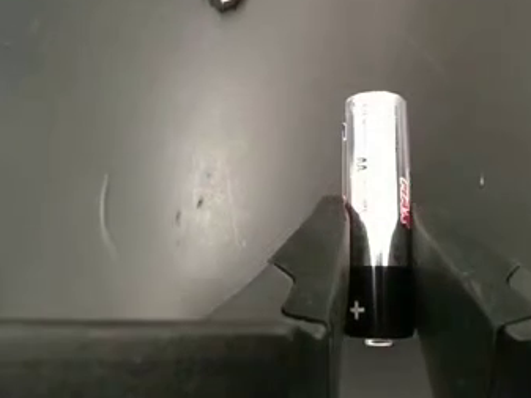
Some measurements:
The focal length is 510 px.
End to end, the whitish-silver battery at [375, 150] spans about 42 mm.
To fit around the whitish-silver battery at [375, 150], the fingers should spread 11 mm.
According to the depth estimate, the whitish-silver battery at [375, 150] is 91 mm from the camera.
